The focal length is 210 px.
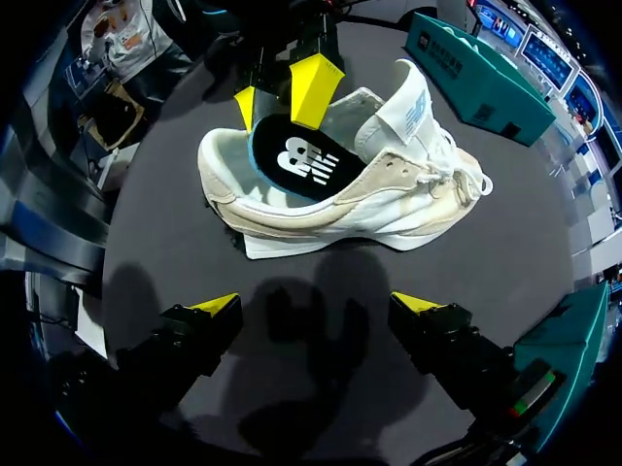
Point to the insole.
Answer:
(293, 156)

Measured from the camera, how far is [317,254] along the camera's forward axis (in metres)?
0.201

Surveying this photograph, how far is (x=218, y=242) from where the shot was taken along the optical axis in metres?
0.204

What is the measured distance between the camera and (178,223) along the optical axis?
21.0 cm

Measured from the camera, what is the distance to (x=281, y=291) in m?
0.188

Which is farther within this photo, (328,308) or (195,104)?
(195,104)

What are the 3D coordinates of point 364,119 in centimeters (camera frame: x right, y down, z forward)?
(3.7, -7.9, 14.0)

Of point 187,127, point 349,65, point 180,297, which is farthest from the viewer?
point 349,65

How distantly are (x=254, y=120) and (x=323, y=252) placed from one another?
0.136 metres

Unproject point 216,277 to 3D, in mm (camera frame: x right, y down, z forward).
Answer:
(-103, 56, 191)

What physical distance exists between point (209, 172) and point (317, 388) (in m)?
0.207

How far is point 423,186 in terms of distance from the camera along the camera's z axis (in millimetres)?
137

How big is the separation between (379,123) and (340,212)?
0.192 feet

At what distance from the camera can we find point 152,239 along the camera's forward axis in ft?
0.665

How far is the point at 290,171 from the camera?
0.396ft

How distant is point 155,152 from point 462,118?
1.818 ft

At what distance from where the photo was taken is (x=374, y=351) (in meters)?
0.167

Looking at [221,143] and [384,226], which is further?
[384,226]
